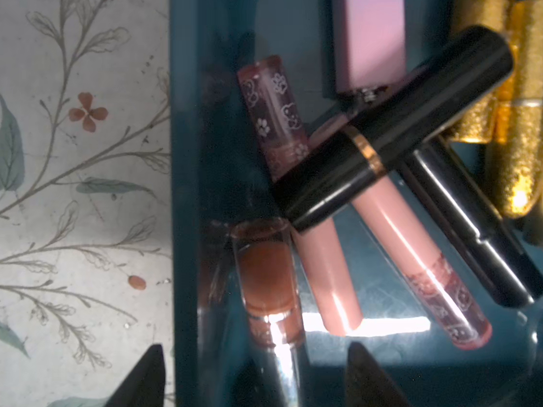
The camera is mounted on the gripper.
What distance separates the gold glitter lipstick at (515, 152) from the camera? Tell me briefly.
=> The gold glitter lipstick at (515, 152) sits about 11.8 centimetres away.
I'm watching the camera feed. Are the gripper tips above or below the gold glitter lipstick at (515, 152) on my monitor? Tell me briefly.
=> The gripper tips appear below the gold glitter lipstick at (515, 152) in the picture.
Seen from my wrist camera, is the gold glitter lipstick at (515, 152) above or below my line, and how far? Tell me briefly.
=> 4.2 centimetres up in the wrist view.
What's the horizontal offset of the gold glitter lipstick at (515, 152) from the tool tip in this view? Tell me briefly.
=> Best guess: 9.6 centimetres right.
